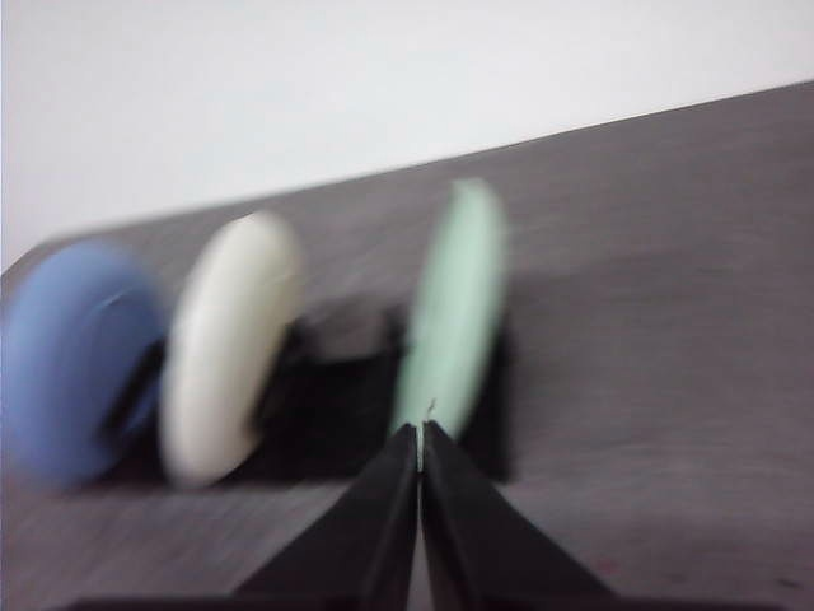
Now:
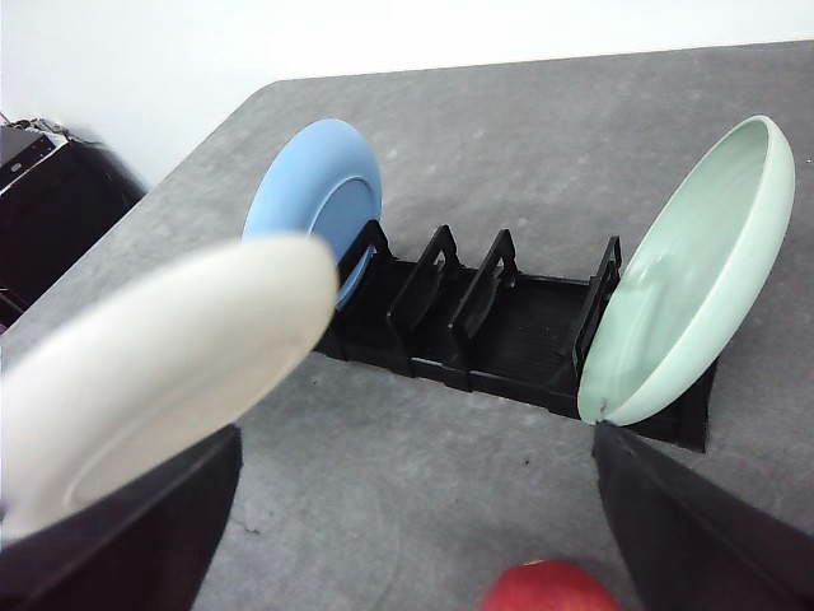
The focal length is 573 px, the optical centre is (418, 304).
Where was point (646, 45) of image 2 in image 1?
[400, 160]
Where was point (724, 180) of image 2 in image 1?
[462, 238]
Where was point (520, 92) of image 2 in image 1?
[300, 211]
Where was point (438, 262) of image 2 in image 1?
hidden
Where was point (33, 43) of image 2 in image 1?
out of view
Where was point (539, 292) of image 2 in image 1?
[340, 378]
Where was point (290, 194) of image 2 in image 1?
[41, 322]
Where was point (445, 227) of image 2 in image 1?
hidden
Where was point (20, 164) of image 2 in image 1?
out of view
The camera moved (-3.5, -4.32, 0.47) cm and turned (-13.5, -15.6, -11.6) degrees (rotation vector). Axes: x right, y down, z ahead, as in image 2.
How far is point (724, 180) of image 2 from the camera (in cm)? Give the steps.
Same point in image 1: (462, 238)
Lens distortion: small
Without the rotation = (462, 238) rotated by (13.5, 15.6, 11.6) degrees = (663, 114)
Disparity in y = 114 - 180 = -66 px
Pixels from centre = 114 - 304 = -190 px
Depth = (focal length * move down - pixels from centre * move ahead) / disparity = (573 * (-4.32) - (-190) * 0.47) / (-66) = (-2475.36 - (-89.3)) / (-66) = -2386.06 / (-66) = 36.2 cm
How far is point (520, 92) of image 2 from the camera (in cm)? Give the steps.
Same point in image 1: (300, 211)
Lens distortion: small
Without the rotation = (300, 211) rotated by (13.5, 15.6, 11.6) degrees = (491, 59)
Disparity in y = 59 - 92 = -33 px
Pixels from centre = 59 - 304 = -245 px
Depth = (focal length * move down - pixels from centre * move ahead) / disparity = (573 * (-4.32) - (-245) * 0.47) / (-33) = (-2475.36 - (-115.15)) / (-33) = -2360.21 / (-33) = 71.5 cm
